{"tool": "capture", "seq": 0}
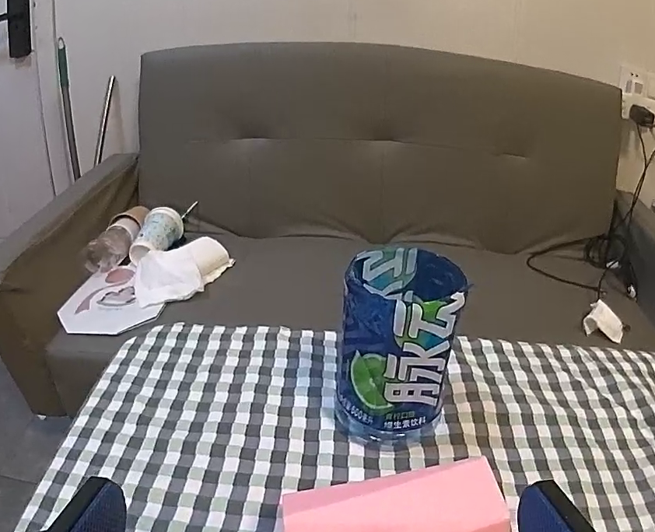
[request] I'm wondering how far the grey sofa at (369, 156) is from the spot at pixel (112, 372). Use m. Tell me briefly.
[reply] approx 0.828 meters
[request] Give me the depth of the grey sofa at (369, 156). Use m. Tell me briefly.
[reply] The camera is 1.053 meters from the grey sofa at (369, 156).
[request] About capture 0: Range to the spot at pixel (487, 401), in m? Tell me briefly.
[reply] Depth: 0.316 meters.
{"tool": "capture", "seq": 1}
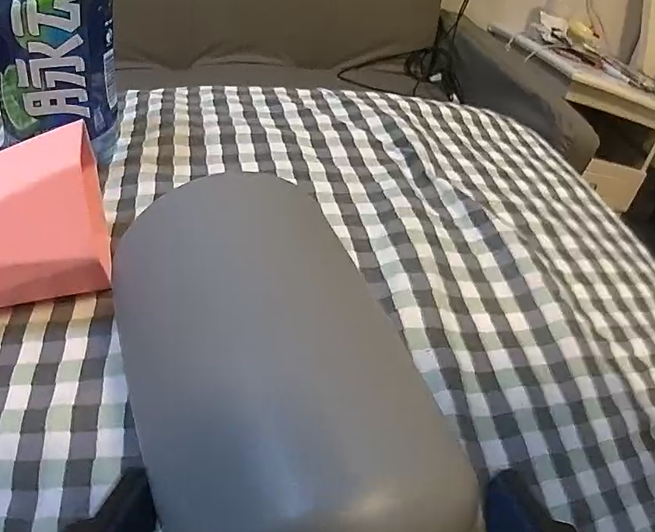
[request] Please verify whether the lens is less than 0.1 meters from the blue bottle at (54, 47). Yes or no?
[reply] no
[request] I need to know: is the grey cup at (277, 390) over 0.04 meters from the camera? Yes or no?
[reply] yes
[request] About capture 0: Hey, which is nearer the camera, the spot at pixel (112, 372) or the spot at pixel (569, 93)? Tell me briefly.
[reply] The spot at pixel (112, 372), by the look of it.
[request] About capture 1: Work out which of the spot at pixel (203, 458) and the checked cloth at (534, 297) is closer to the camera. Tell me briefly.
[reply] The spot at pixel (203, 458) is nearer the lens.
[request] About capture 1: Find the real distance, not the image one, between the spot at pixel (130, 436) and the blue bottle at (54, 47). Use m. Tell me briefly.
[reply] Best guess: 0.186 meters.
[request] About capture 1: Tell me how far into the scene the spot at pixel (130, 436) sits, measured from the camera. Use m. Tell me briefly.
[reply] Roughly 0.136 meters.
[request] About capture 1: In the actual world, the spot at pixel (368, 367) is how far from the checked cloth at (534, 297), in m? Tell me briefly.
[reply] Best guess: 0.154 meters.
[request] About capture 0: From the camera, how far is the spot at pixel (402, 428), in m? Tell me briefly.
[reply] Depth: 0.269 meters.
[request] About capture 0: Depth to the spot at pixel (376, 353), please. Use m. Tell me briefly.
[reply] I'd estimate 0.250 meters.
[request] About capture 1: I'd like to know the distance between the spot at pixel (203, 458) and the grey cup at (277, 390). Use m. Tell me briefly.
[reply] My estimate is 0.019 meters.
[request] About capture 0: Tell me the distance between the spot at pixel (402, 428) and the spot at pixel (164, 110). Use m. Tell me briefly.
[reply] Close to 1.014 meters.
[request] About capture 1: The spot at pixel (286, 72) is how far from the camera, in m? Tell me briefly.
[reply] It's about 0.971 meters away.
